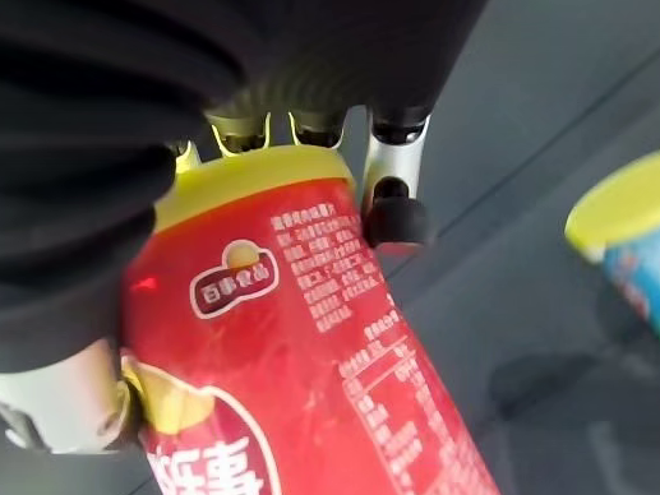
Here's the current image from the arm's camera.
please estimate depth for pixel (x=640, y=78)

334 mm.

How far does the camera sit from pixel (x=609, y=63)?

335 mm.

Work out how far pixel (x=520, y=198) is from the camera's viewpoint.

379 mm.

Could you figure out which of pixel (x=510, y=195) and pixel (x=322, y=118) is farther away?

Pixel (x=510, y=195).

For this image, is pixel (x=555, y=148) less than 700 mm away from the camera? (Y/N)

Y.

